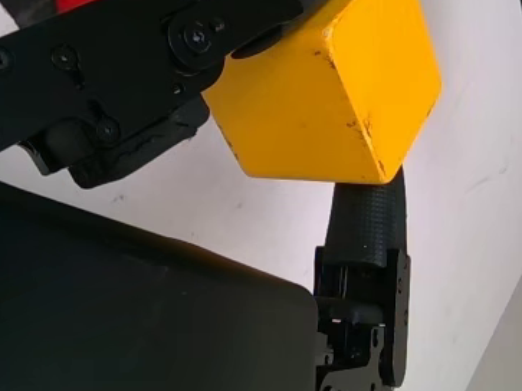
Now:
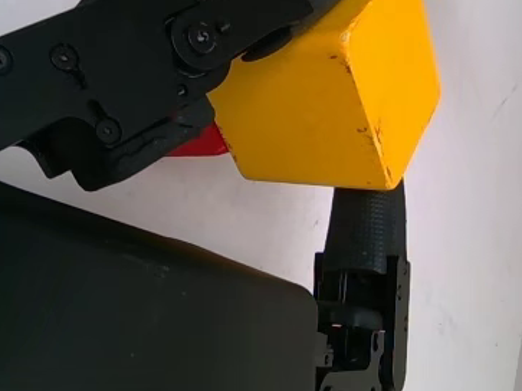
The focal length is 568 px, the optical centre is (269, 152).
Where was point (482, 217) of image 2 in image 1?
[432, 278]
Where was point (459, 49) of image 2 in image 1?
[445, 111]
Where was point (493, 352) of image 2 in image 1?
out of view
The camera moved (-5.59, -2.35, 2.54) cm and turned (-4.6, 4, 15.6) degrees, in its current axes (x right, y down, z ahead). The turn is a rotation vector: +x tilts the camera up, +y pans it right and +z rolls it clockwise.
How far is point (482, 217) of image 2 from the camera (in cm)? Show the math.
Same point in image 1: (432, 278)
Lens distortion: small
Without the rotation = (432, 278) rotated by (4.6, -4, -15.6) degrees = (410, 188)
Parallax in x = 410 - 482 = -72 px
Pixels from centre = 410 - 269 = 141 px
Depth = (focal length * move right - pixels from centre * move ahead) / parallax = (568 * (-5.59) - 141 * 2.54) / (-72) = (-3175.12 - 358.14) / (-72) = -3533.26 / (-72) = 49.1 cm
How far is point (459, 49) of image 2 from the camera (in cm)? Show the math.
Same point in image 1: (445, 111)
Lens distortion: small
Without the rotation = (445, 111) rotated by (4.6, -4, -15.6) degrees = (381, 26)
Parallax in x = 381 - 459 = -78 px
Pixels from centre = 381 - 269 = 112 px
Depth = (focal length * move right - pixels from centre * move ahead) / parallax = (568 * (-5.59) - 112 * 2.54) / (-78) = (-3175.12 - 284.48) / (-78) = -3459.6 / (-78) = 44.4 cm
